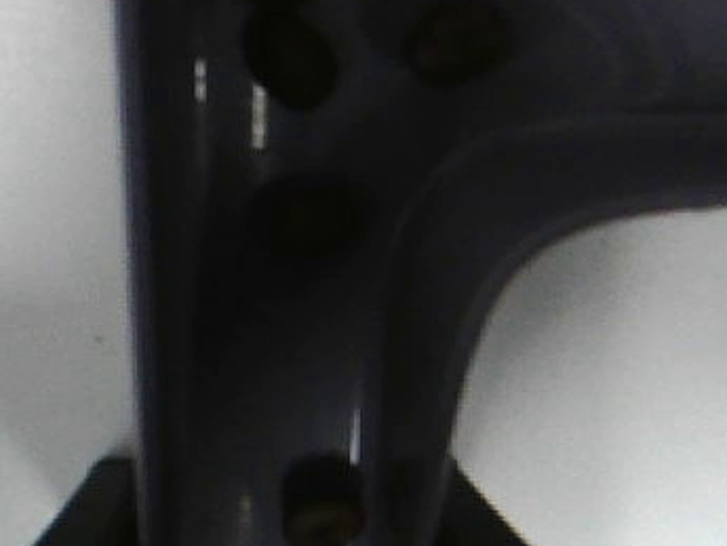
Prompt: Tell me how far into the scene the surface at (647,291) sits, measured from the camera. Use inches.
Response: The surface at (647,291) sits about 5 in away.

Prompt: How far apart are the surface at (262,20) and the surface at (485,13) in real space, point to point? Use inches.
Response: Around 1 in.

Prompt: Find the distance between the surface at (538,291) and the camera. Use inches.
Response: Roughly 5 in from the viewpoint.

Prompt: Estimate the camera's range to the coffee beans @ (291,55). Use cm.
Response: Looks like 12 cm.

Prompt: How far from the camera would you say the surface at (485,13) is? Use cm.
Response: It's roughly 12 cm from the lens.

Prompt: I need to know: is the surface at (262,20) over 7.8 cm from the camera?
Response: Yes

